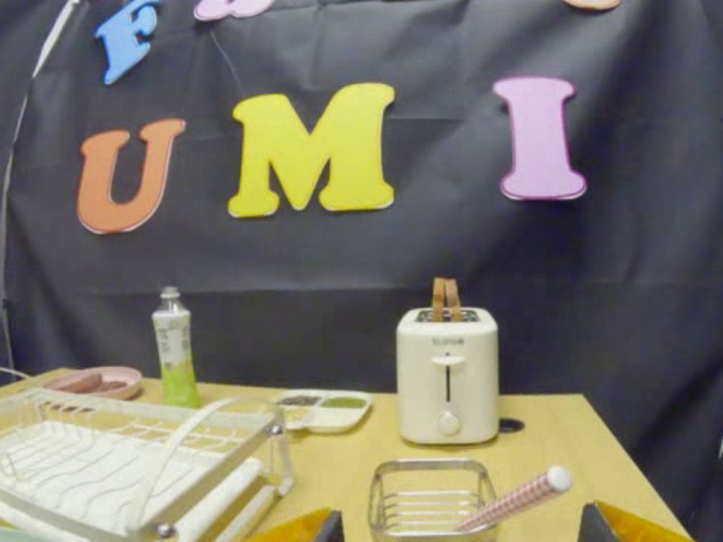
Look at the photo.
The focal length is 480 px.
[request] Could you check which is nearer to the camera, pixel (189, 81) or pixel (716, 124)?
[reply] pixel (716, 124)
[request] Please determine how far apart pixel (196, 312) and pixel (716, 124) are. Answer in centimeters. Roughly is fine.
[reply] 116
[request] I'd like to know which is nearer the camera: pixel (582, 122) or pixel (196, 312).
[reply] pixel (582, 122)
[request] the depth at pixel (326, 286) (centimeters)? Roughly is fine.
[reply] 89
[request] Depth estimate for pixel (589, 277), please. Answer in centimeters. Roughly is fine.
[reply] 79
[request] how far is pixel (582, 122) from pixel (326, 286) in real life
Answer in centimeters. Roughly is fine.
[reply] 60
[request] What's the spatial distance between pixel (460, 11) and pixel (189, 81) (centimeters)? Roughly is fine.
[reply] 62
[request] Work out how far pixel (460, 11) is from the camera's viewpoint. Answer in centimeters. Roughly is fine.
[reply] 87
